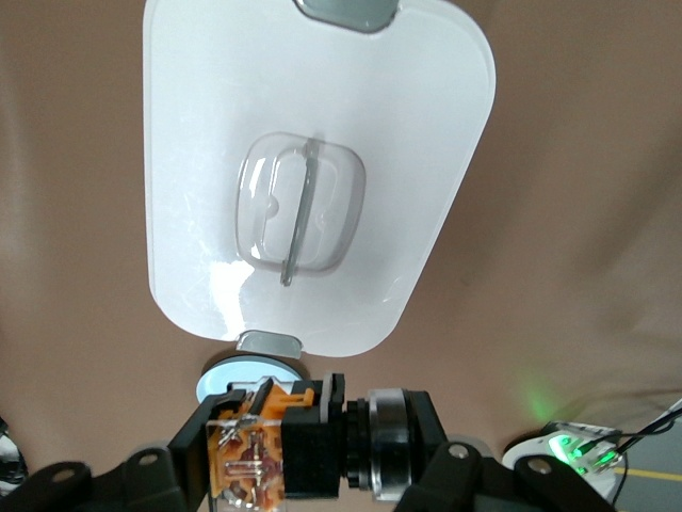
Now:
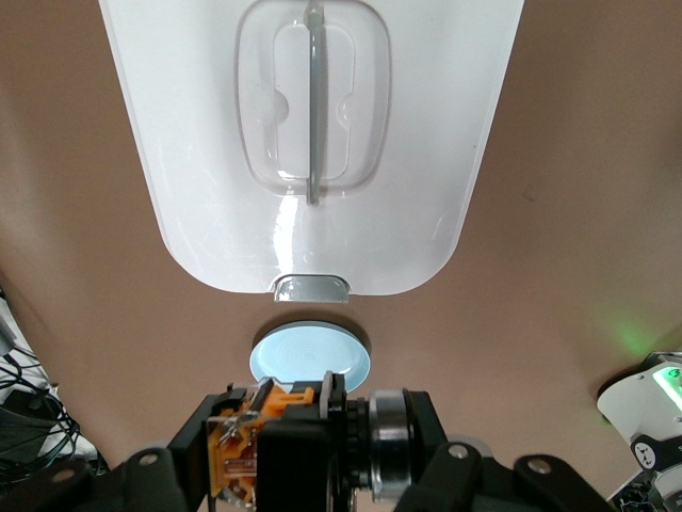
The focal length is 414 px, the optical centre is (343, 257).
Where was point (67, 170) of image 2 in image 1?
[61, 195]
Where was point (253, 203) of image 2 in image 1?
[234, 271]
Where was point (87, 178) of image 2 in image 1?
[79, 205]
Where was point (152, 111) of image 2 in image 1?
[167, 193]
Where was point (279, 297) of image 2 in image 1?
[242, 346]
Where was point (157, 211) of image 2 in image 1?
[150, 265]
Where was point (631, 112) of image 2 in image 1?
[550, 230]
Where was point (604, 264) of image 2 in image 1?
[520, 343]
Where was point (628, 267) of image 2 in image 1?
[538, 348]
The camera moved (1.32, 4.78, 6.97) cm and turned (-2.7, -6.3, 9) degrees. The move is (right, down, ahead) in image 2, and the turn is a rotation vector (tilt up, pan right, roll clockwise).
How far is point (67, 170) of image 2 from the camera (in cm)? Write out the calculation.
In image 1: (61, 195)
Lens distortion: small
Without the rotation = (61, 195) rotated by (2.7, 6.3, -9) degrees = (115, 219)
Shift in y = 219 − 170 = 49 px
Pixels from centre = 219 − 257 = -38 px
Depth = (focal length × move down − pixels from centre × move ahead) ÷ shift = (414 × 4.78 − (-38) × 6.97) ÷ 49 = (1978.92 − (-264.86)) ÷ 49 = 2243.78 ÷ 49 = 45.8 cm
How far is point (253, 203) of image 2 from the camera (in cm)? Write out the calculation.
In image 1: (234, 271)
Lens distortion: small
Without the rotation = (234, 271) rotated by (2.7, 6.3, -9) degrees = (283, 264)
Shift in y = 264 − 203 = 61 px
Pixels from centre = 264 − 257 = 7 px
Depth = (focal length × move down − pixels from centre × move ahead) ÷ shift = (414 × 4.78 − 7 × 6.97) ÷ 61 = (1978.92 − 48.79) ÷ 61 = 1930.13 ÷ 61 = 31.6 cm
